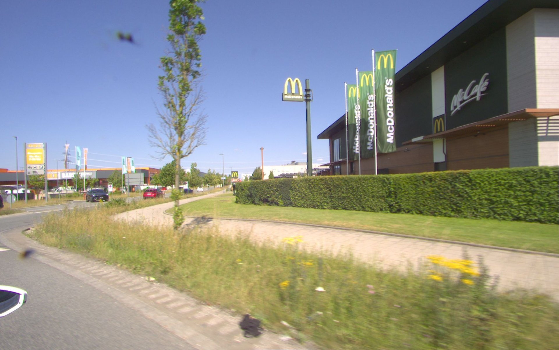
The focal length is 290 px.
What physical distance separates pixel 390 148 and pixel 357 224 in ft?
40.5

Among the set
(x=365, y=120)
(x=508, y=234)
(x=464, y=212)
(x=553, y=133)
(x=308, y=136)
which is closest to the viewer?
(x=508, y=234)

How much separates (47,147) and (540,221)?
151 feet

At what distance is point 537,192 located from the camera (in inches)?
339

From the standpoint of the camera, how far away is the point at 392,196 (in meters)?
12.0

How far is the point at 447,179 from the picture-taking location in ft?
34.2

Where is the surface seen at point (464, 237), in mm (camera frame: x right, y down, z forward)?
(4516, 1340, 6992)

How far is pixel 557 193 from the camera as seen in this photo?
8290 mm

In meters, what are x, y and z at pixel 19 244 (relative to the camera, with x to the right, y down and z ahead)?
(-6.87, 1.63, 7.53)

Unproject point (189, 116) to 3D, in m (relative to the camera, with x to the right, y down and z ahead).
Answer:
(-2.17, -1.47, 6.87)

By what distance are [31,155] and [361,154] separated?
1538 inches

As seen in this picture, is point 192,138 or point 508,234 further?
point 508,234

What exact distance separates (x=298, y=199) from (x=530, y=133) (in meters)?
11.4

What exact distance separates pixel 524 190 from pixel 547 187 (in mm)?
520

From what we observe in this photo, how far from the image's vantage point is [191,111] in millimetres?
6853

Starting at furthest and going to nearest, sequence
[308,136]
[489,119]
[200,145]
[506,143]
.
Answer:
[308,136] → [489,119] → [506,143] → [200,145]

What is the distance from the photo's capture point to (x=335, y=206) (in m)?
13.9

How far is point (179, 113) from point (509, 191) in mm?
10125

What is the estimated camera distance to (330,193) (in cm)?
1407

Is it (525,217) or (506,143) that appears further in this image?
(506,143)

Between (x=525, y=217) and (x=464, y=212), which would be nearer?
(x=525, y=217)

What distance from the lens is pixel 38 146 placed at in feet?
116

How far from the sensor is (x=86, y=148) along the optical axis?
5846 cm
